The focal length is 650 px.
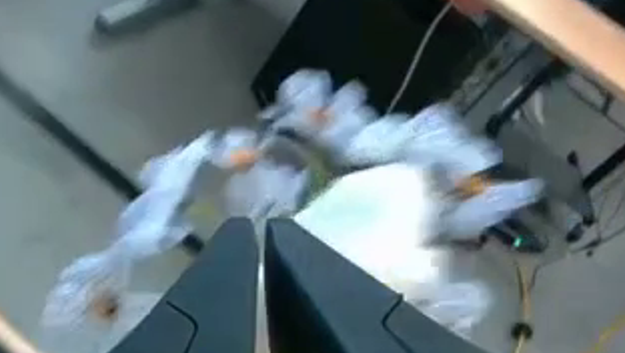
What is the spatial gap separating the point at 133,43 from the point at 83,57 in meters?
0.251

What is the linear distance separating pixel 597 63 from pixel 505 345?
93.8cm

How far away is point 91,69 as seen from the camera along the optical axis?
1.995 meters

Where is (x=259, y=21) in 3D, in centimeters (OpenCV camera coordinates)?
(-24.2, -69.2, 287.3)

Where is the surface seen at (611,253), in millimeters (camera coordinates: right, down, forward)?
(1291, 332, 3108)

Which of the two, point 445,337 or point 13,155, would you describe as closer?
point 445,337

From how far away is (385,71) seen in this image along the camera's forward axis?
2312mm

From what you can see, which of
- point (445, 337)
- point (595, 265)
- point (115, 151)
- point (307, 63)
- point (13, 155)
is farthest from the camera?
point (595, 265)

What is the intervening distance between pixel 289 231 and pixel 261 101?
7.637 feet

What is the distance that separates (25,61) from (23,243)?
685mm

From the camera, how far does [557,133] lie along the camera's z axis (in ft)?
11.497

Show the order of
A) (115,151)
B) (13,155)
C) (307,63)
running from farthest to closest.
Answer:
(307,63)
(115,151)
(13,155)

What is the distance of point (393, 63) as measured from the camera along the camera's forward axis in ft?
7.493

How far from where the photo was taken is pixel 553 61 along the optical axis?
221.2 centimetres

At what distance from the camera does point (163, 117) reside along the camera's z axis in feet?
6.660

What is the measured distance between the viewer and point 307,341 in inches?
3.22

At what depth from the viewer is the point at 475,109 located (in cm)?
220.4

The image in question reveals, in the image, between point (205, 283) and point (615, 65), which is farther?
point (615, 65)

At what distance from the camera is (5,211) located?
1.462m

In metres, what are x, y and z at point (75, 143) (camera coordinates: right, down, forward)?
(-0.662, -0.091, 1.739)

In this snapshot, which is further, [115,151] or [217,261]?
[115,151]

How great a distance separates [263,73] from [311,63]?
0.196 m

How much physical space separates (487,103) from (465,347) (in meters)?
2.198
